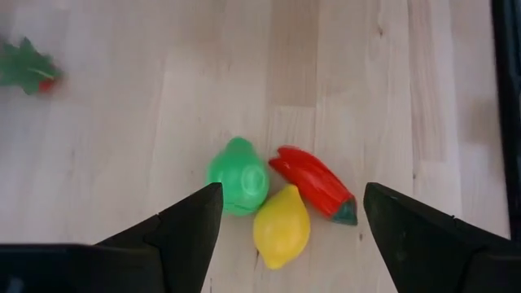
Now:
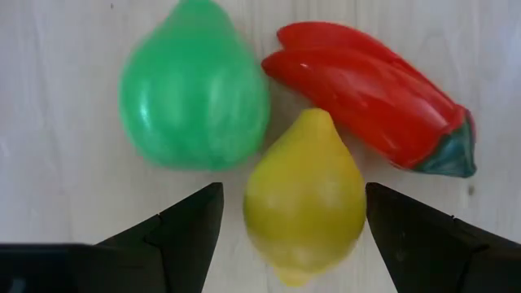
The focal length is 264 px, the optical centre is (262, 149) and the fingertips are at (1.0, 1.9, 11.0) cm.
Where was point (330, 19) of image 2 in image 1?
[301, 146]
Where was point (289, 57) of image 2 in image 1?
[282, 160]
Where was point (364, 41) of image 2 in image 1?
[314, 159]
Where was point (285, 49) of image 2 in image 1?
[280, 156]
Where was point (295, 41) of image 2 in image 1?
[285, 154]
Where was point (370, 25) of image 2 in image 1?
[319, 152]
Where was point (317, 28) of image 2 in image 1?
[295, 150]
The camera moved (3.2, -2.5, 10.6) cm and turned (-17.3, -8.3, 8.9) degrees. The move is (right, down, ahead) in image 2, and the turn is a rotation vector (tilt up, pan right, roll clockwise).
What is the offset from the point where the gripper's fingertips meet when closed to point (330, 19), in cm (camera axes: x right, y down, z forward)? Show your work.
Match in image 1: (301, 146)
Lens distortion: small
Corrected for the turn = (301, 146) rotated by (17.3, 8.3, -8.9) degrees = (337, 52)
Parallax in y = 52 - 19 = 33 px
Pixels from centre = 52 - 149 = -97 px
Depth = (focal length * move down - pixels from centre * move ahead) / parallax = (264 * (-2.5) - (-97) * 10.6) / 33 = (-660 - (-1028.2)) / 33 = 368.2 / 33 = 11.2 cm
Right of the camera = (x - centre x) * depth / focal length = (330 - 262) * 11.2 / 264 = 2.9 cm
Down from the camera = (y - centre y) * depth / focal length = (19 - 149) * 11.2 / 264 = -5.5 cm
From the fingertips = (right, down, depth) - fingertips = (2.9, -5.5, 11.2) - (1.0, 1.9, 11.0) = (1.9, -7.4, 0.2) cm
Would the fingertips close on that exact spot? no
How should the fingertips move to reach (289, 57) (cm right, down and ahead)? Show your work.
Match in image 1: (282, 160)
Lens distortion: small, but there's too little parallax to triangulate reliably
Estimated depth ≈ 9.6 cm
Right of the camera = (x - centre x) * depth / focal length = (289 - 262) * 9.6 / 264 = 1.0 cm
Down from the camera = (y - centre y) * depth / focal length = (57 - 149) * 9.6 / 264 = -3.3 cm
From the fingertips = (right, down, depth) - fingertips = (1.0, -3.3, 9.6) - (1.0, 1.9, 11.0) = (0.0, -5.2, -1.4) cm
Would the fingertips close on that exact spot? no
